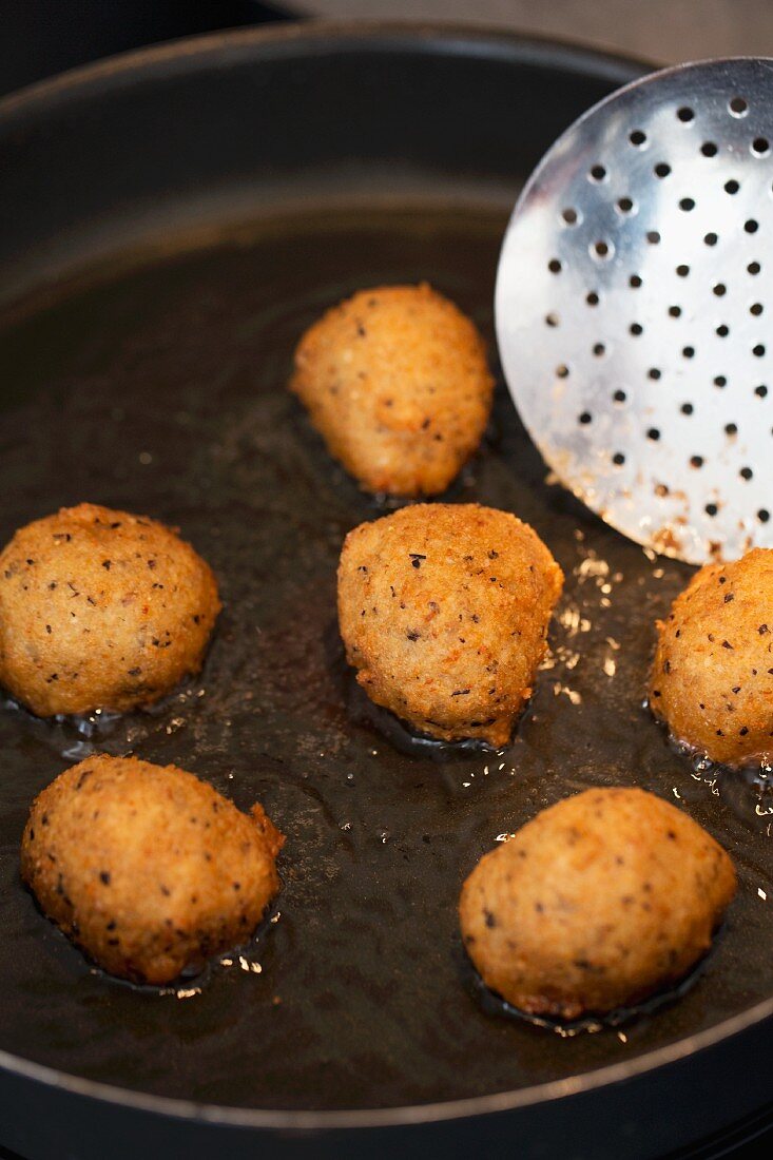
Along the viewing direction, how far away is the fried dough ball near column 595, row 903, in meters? 0.366
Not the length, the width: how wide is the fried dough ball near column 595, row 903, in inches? 1.5
